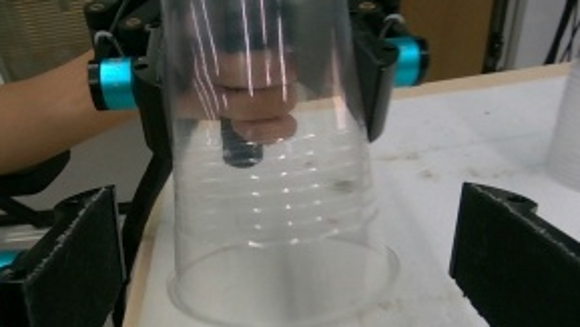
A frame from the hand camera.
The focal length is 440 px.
- Depth check: which is nearer the camera, pixel (21, 277) or pixel (508, 215)?
- pixel (21, 277)
- Which is closer to the camera if you compare pixel (79, 255) and pixel (163, 209)?
- pixel (79, 255)
- From this vantage point, how far off is pixel (456, 167)?
- approx. 0.410 meters
- Work out whether pixel (91, 277) or pixel (352, 155) is the more distant one.
- pixel (352, 155)
- Compute the norm of the vector from pixel (456, 167) to pixel (508, 215).
- approx. 0.340 meters
